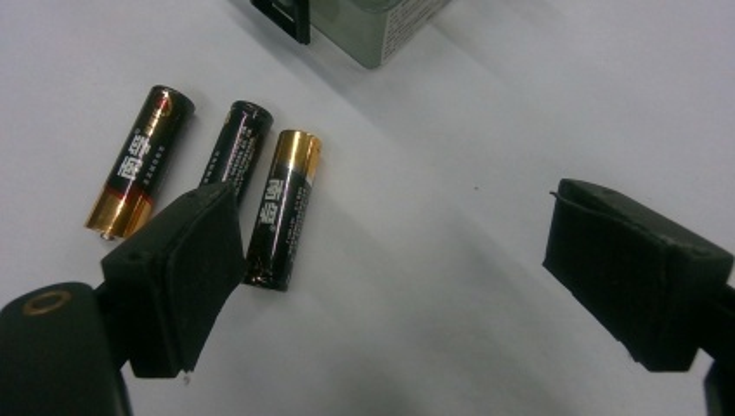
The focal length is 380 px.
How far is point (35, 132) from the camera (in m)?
0.125
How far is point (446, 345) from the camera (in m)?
0.114
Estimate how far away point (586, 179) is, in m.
0.131
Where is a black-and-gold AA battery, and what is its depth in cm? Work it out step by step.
Position in the image: (123, 207)
Edges: (108, 238), (178, 93)
Span in pixels = sqrt((178 - 108)**2 + (238 - 93)**2) = 161 px
Real span ~ 4.9 cm
Depth = focal length * real span / span in pixels = 380 * 4.9 / 161 = 11.6 cm
